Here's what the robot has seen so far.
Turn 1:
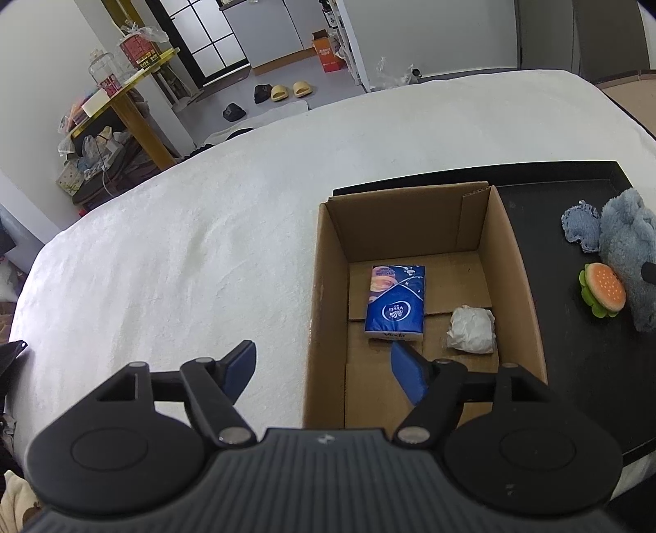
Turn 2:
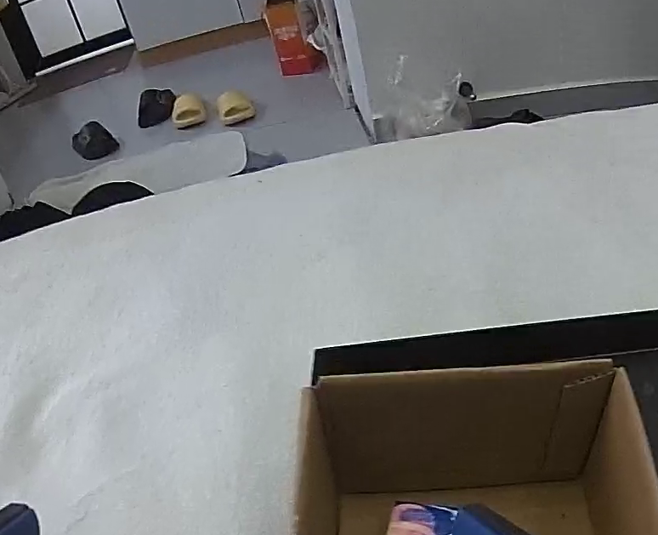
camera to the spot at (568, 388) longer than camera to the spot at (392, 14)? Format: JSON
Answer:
{"answer": false}
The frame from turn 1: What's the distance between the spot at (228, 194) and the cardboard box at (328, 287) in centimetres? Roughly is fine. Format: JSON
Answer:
{"answer_cm": 36}
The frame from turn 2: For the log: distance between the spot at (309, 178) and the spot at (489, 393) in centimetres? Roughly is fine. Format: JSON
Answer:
{"answer_cm": 42}
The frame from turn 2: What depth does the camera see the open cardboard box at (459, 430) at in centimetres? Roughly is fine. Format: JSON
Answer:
{"answer_cm": 31}
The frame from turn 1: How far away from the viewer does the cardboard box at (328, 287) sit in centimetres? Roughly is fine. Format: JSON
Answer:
{"answer_cm": 25}
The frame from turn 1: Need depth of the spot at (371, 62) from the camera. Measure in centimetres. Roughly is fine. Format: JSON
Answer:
{"answer_cm": 125}
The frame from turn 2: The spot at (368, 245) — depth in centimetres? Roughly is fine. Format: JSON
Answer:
{"answer_cm": 56}
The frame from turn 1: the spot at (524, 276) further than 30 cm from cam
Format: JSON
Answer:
{"answer": false}
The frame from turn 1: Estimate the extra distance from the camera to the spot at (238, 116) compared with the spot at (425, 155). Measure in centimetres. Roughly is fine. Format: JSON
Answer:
{"answer_cm": 135}
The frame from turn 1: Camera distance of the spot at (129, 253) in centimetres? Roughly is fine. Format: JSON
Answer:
{"answer_cm": 55}
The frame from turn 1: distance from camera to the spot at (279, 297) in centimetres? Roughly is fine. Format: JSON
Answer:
{"answer_cm": 36}
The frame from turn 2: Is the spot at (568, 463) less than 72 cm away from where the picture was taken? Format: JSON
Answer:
{"answer": true}
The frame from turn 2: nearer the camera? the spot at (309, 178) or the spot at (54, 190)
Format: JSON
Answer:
{"answer": "spot at (309, 178)"}
